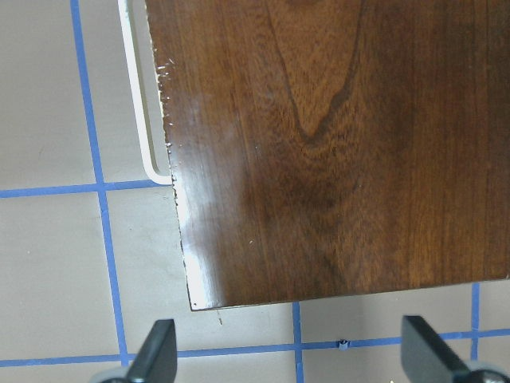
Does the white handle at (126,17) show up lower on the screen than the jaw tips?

no

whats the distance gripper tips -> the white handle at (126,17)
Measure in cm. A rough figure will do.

27 cm

